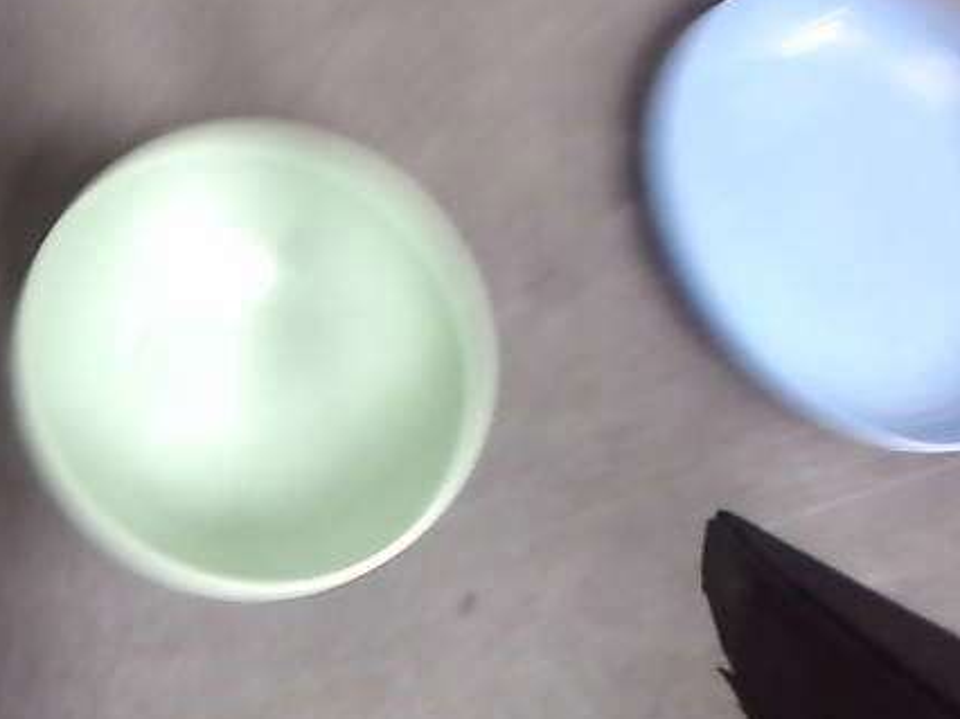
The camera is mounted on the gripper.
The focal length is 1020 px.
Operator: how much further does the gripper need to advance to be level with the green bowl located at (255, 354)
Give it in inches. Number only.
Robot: 8.3
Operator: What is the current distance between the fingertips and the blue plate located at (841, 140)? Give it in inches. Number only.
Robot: 15.2
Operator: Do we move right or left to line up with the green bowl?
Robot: left
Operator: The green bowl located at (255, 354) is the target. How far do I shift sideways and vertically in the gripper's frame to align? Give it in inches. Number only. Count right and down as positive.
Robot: [-1.0, 2.6]
